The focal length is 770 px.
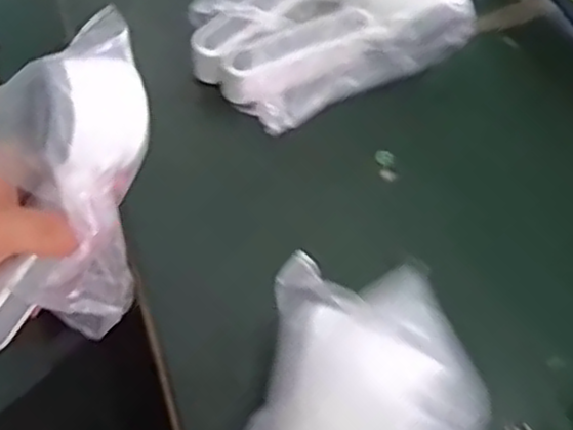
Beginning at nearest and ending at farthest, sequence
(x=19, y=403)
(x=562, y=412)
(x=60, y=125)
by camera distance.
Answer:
(x=60, y=125), (x=562, y=412), (x=19, y=403)

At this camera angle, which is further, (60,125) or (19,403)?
(19,403)

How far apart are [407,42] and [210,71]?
0.132 meters

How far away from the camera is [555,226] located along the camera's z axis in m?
0.532

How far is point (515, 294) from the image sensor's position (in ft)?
1.738

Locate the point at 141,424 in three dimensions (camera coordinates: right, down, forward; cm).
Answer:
(-12.9, 18.3, 67.7)

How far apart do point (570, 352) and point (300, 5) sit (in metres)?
0.280

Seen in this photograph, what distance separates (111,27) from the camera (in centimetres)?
41.0

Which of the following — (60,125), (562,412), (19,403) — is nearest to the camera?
(60,125)

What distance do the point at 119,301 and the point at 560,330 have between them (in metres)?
0.280

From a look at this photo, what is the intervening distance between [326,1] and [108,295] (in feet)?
0.849

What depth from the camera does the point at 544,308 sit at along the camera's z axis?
20.45 inches

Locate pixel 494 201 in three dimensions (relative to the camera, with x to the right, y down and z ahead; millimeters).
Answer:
(140, -10, 548)

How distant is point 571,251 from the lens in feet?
1.720

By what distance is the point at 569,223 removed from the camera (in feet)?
1.736

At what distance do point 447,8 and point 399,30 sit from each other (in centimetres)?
3.4

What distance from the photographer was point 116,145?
0.399 metres

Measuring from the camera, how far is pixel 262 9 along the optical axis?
0.513m

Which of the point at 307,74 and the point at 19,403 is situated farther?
the point at 19,403

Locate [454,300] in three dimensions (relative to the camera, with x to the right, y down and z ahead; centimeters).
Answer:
(11.1, 5.6, 54.3)

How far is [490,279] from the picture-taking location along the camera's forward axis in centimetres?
53.9

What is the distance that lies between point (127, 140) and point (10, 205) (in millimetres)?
70
